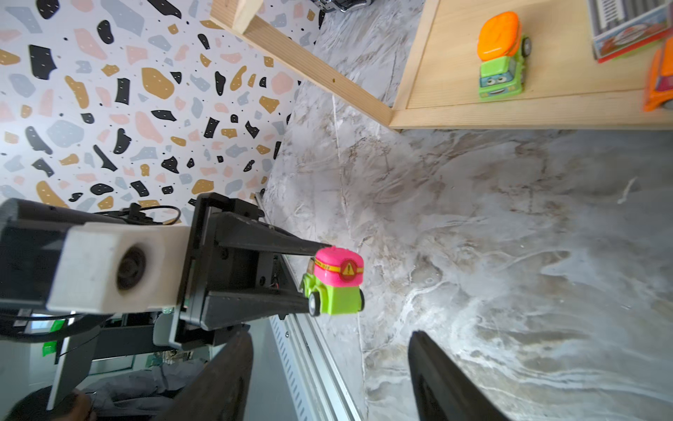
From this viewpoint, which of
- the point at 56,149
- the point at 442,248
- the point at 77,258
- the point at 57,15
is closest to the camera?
the point at 77,258

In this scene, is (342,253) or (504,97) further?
(504,97)

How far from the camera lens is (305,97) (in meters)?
0.577

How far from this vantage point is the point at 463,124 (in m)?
0.218

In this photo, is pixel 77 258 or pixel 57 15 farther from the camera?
pixel 57 15

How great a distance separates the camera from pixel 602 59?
5.54 inches

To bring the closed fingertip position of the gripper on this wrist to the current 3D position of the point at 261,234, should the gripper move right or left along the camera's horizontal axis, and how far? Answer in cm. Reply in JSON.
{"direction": "left", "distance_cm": 4.7}

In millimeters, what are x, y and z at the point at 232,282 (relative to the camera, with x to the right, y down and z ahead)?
(-75, 52, 179)

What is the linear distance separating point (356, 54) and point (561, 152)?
36.0cm

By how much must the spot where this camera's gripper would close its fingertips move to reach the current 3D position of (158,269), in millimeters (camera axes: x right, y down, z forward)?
(-100, -18, 41)

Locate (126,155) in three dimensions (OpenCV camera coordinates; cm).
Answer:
(-50.4, -12.2, 57.9)

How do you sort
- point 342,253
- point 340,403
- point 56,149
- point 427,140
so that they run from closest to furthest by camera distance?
point 342,253, point 427,140, point 340,403, point 56,149

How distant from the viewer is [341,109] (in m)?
0.434

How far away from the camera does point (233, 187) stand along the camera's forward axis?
721 millimetres

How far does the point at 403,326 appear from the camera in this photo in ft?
0.836

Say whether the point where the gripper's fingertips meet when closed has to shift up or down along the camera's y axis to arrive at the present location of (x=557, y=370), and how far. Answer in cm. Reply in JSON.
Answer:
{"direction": "down", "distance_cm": 5.0}

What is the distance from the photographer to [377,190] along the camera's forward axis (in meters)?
0.322

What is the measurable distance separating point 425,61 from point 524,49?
0.106m

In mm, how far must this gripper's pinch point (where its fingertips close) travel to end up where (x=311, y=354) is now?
325

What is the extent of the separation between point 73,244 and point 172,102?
2.037 ft

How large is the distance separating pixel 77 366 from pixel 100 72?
817 mm

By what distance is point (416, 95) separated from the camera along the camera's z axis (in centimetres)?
27.1

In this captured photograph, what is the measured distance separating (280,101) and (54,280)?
2.199ft

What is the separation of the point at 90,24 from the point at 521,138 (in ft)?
2.468

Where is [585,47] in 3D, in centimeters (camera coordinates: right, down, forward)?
(17.4, -10.3, 16.1)

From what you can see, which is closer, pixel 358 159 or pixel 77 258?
pixel 77 258

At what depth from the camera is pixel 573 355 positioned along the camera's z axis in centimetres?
15.3
